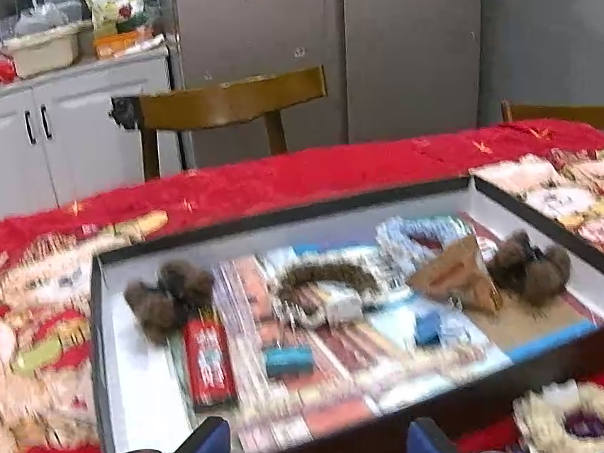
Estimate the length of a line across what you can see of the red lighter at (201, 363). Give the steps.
Physical span ≈ 2.5 cm
Opposite edges: (184, 366), (229, 359)
Span in the image = √((229 - 184)² + (366 - 359)²) = 46 px
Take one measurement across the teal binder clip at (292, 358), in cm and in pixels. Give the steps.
Physical span ≈ 2.7 cm
Opposite edges: (264, 363), (312, 356)
Span in the image = √((312 - 264)² + (363 - 356)²) = 49 px
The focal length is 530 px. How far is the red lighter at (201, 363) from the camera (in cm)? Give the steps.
Depth = focal length · physical span / span in the image = 530 · 2.5 / 46 = 28.8 cm
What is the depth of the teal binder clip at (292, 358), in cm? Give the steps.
Depth = focal length · physical span / span in the image = 530 · 2.7 / 49 = 29.2 cm
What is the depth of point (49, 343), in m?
0.332
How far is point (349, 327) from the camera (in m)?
0.326
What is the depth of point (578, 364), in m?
0.264
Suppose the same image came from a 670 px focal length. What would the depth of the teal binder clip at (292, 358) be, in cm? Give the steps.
Depth = focal length · physical span / span in the image = 670 · 2.7 / 49 = 36.9 cm
